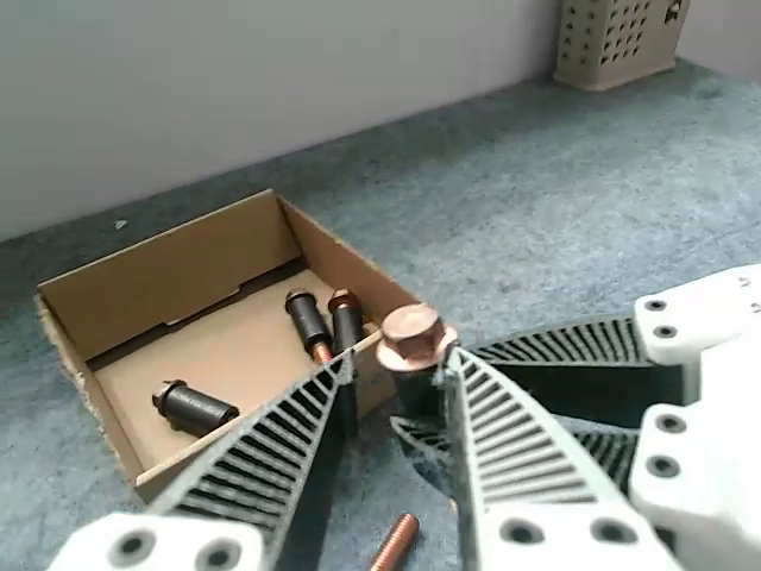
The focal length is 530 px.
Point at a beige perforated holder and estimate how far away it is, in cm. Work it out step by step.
Pixel: (614, 42)
Endpoints: (559, 45), (675, 45)
Size in pixels = 675 - 559 = 116 px
True size ≈ 13.0 cm
Depth = focal length * true size / size in pixels = 530 * 13.0 / 116 = 59.4 cm
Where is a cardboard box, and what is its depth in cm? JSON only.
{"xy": [183, 306], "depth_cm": 33.2}
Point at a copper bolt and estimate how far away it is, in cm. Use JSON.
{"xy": [402, 534], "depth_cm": 22.6}
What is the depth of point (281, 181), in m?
0.472
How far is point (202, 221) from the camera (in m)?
0.328
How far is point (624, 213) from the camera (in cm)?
41.4
